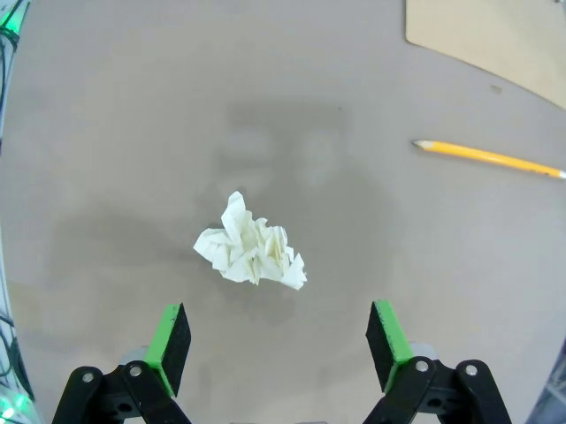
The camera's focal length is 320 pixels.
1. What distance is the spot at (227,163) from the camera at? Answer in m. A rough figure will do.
Approximately 0.21 metres
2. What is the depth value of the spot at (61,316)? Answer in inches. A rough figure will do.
Approximately 8 inches
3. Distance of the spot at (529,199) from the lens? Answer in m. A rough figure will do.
Approximately 0.22 metres
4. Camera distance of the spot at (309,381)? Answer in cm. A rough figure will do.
Approximately 23 centimetres
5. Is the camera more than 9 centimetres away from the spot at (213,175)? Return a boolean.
True
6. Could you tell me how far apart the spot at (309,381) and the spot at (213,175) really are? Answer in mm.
Approximately 173 millimetres
